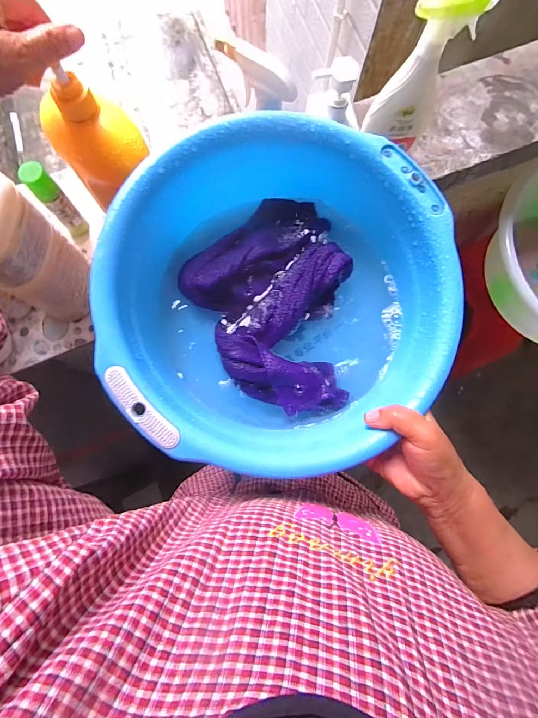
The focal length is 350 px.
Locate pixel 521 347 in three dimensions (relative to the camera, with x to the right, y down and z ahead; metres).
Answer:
(0.901, -0.042, 1.255)

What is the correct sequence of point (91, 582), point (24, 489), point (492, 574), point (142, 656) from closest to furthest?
point (142, 656)
point (91, 582)
point (24, 489)
point (492, 574)

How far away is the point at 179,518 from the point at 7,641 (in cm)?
13.4

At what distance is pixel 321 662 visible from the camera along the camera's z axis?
16.6 cm

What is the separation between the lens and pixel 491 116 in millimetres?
623

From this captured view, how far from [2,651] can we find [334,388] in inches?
12.37

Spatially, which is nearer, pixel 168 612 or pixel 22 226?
pixel 168 612

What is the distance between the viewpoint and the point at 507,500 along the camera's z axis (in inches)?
50.87

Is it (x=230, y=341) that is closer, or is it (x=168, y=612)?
(x=168, y=612)

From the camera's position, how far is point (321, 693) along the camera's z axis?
0.15 meters

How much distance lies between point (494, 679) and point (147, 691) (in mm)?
177

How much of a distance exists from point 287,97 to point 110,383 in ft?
1.17

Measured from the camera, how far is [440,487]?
301 millimetres

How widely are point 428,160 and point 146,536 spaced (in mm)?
699

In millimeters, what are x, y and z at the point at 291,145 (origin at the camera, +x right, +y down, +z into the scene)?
(22, -210, 346)

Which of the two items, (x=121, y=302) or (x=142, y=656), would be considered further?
(x=121, y=302)

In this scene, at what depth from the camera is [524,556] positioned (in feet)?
0.98

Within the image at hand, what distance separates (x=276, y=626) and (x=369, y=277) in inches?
13.67

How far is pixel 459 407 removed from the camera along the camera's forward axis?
1321 mm

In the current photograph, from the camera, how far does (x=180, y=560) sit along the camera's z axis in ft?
0.71

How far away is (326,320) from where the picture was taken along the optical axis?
1.366 feet

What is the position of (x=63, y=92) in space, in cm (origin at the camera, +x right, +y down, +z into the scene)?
(-18.1, -23.5, 31.0)

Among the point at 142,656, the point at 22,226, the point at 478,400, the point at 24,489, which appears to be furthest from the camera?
the point at 478,400
